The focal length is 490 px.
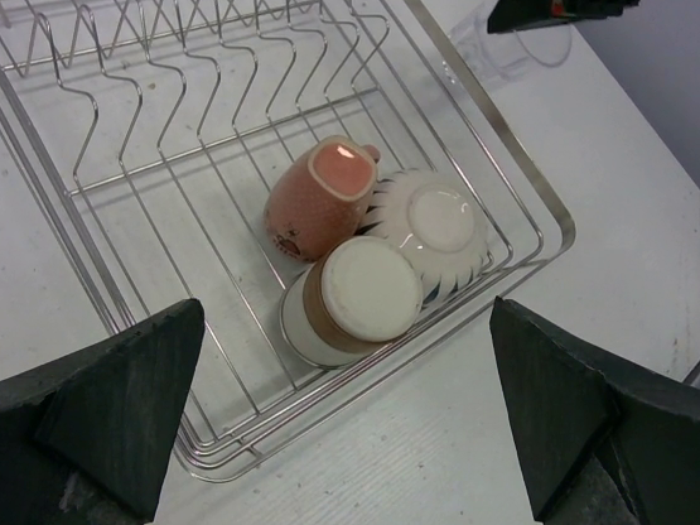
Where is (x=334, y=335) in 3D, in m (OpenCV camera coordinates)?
(-0.009, 0.042, 0.291)

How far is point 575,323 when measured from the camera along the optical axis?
0.469m

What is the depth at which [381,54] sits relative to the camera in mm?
502

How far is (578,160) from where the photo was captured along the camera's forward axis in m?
0.546

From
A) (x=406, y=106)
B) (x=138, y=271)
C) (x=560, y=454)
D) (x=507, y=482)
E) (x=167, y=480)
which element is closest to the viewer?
(x=560, y=454)

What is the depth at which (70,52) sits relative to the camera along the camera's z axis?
39.6 cm

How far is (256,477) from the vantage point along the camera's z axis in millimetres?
341

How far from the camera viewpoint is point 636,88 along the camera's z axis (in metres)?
0.647

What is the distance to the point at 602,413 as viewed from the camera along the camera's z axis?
8.0 cm

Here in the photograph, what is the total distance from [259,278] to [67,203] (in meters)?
0.145

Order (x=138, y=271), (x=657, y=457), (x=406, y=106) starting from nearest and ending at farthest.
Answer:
(x=657, y=457) → (x=138, y=271) → (x=406, y=106)

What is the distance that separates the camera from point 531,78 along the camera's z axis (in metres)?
0.567

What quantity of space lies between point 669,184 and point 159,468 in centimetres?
65.6

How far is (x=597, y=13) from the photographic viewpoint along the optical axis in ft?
1.053

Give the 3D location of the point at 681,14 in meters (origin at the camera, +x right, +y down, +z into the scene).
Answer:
(0.405, -0.302, 0.571)

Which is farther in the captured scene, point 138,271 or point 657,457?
point 138,271

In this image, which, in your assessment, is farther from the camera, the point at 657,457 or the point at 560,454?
the point at 560,454

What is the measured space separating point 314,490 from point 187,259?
0.626ft

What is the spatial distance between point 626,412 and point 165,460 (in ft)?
0.345

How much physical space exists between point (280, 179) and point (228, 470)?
0.655 feet

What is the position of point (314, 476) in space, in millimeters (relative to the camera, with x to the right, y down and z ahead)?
(-25, 152, 352)

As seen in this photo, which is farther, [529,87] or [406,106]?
[529,87]

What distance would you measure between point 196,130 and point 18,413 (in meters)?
0.369
